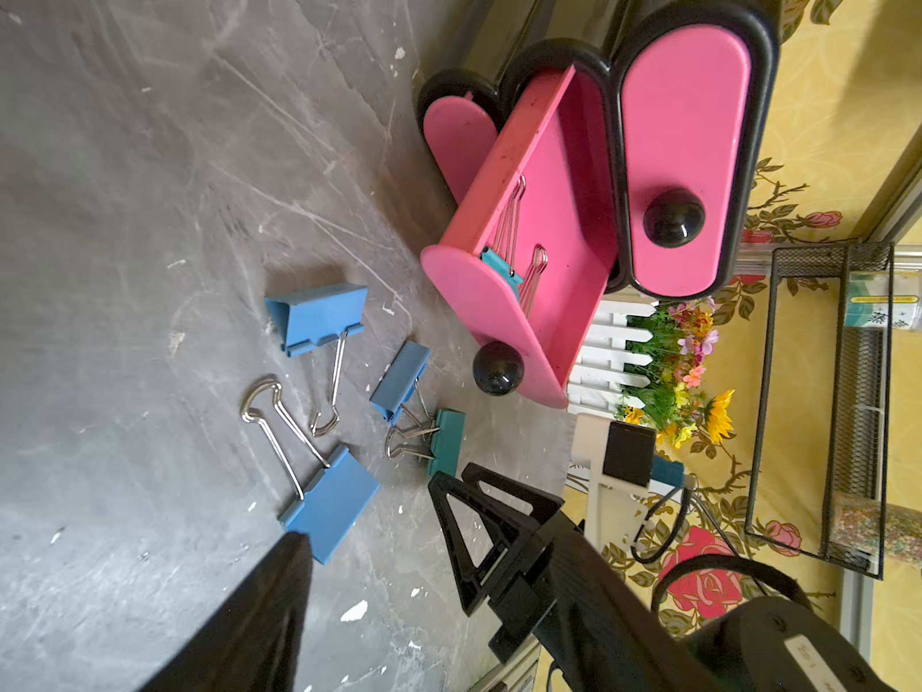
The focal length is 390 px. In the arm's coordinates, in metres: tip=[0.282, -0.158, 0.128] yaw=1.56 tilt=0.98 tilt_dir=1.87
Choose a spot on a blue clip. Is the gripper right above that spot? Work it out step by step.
Blue clip: pixel (314, 315)
Going straight down, the gripper lands at: (189, 426)
Gap right in the picture ~ 0.055 m
Gap up in the picture ~ 0.039 m
Picture right, in the arm's axes = (cos(yaw), sin(yaw)) = (cos(1.56), sin(1.56)) = (0.011, 1.000)
Picture up, in the arm's axes = (-sin(yaw), cos(yaw)) = (-1.000, 0.011)
Move = gap right * picture right + gap up * picture up = 0.055 * (0.011, 1.000) + 0.039 * (-1.000, 0.011) = (-0.038, 0.055) m
Target = tip + move = (0.282, -0.158) + (-0.038, 0.055) = (0.244, -0.103) m
Length of the move = sqrt((-0.038)**2 + 0.055**2) = 0.067 m
Lined up (within 0.02 m)? 0.067 >= 0.02, so no
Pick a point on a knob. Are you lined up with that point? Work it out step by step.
Knob: pixel (675, 212)
Going straight down, the gripper lands at: (189, 426)
Gap right in the picture ~ 0.206 m
Gap up in the picture ~ 0.087 m
Picture right, in the arm's axes = (cos(yaw), sin(yaw)) = (cos(1.56), sin(1.56)) = (0.011, 1.000)
Picture up, in the arm's axes = (-sin(yaw), cos(yaw)) = (-1.000, 0.011)
Move = gap right * picture right + gap up * picture up = 0.206 * (0.011, 1.000) + 0.087 * (-1.000, 0.011) = (-0.085, 0.207) m
Target = tip + move = (0.282, -0.158) + (-0.085, 0.207) = (0.197, 0.049) m
Length of the move = sqrt((-0.085)**2 + 0.207**2) = 0.224 m
Lined up (within 0.02 m)? 0.224 >= 0.02, so no
